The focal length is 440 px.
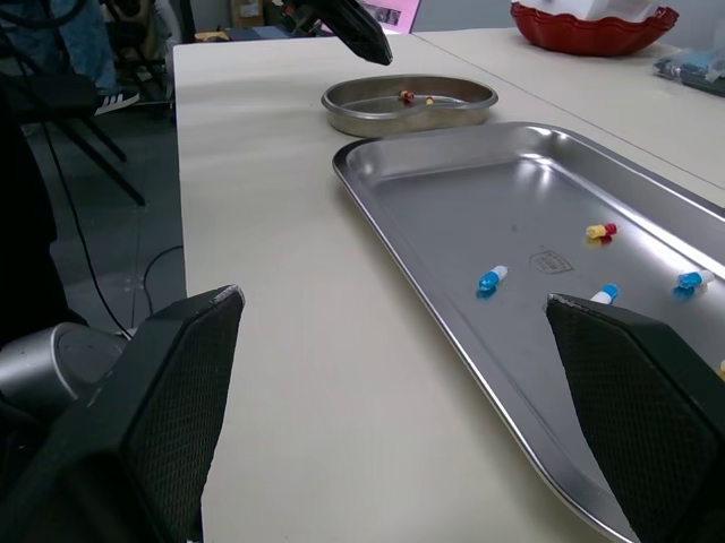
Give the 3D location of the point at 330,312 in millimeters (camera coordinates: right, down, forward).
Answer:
(-17, 20, 223)

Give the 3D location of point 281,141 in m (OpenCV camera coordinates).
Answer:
(-0.072, -0.116, 0.388)

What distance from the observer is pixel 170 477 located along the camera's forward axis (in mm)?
63

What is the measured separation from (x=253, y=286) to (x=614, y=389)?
0.192 metres

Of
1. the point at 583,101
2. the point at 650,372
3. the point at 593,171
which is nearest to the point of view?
the point at 650,372

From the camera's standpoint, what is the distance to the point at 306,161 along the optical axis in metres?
0.358

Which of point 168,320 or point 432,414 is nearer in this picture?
point 168,320

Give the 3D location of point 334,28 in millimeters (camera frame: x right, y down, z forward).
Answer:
(-28, -235, 421)

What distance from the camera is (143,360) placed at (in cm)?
6.4

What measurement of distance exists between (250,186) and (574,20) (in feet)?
1.889

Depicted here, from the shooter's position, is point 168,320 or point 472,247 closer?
point 168,320

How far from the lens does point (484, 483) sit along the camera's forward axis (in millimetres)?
155

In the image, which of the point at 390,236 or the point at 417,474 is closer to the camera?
the point at 417,474

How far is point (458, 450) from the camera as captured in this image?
0.165m

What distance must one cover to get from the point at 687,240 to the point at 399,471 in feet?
0.797

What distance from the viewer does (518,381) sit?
0.189m

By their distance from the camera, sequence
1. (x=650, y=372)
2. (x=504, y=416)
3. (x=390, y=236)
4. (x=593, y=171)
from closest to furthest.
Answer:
(x=650, y=372), (x=504, y=416), (x=390, y=236), (x=593, y=171)

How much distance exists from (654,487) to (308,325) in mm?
165

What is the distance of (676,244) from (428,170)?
17.4 centimetres

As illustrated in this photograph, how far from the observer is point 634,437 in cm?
7.1

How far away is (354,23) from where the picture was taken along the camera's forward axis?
41.3cm

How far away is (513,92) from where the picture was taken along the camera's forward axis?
0.518m

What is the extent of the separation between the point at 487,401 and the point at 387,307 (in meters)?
0.069
